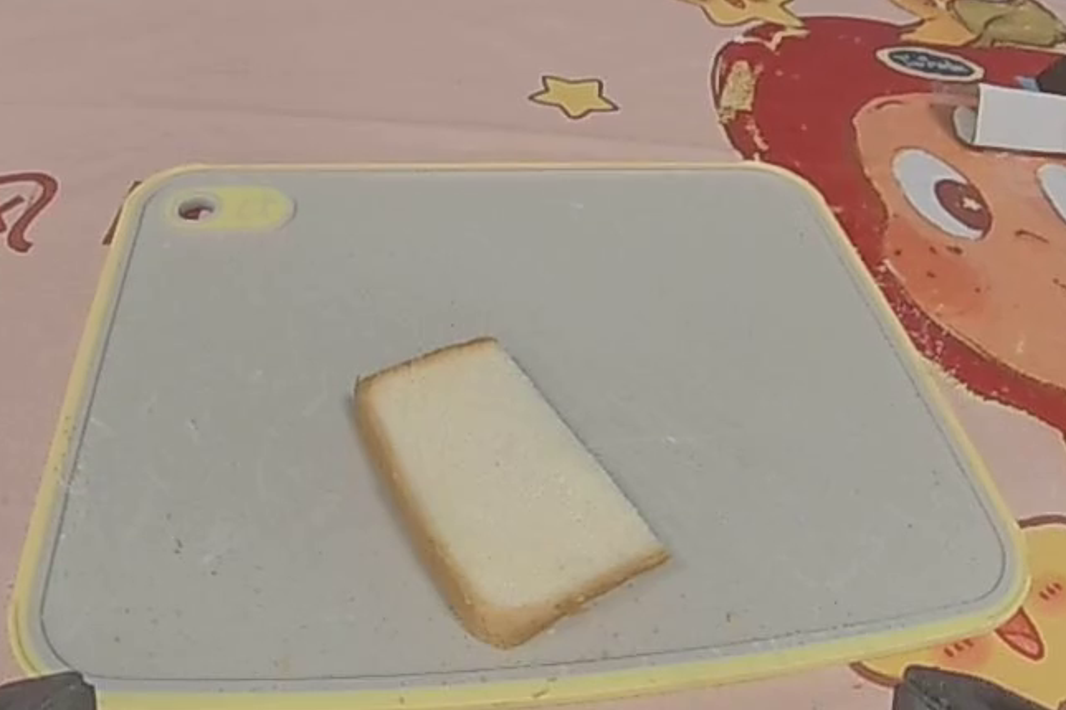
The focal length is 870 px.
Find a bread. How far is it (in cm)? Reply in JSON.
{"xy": [514, 515], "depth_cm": 19.9}
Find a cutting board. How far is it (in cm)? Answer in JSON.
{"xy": [217, 560], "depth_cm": 19.8}
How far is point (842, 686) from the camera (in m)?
0.182
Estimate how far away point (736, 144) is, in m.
0.358
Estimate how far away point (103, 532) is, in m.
0.201
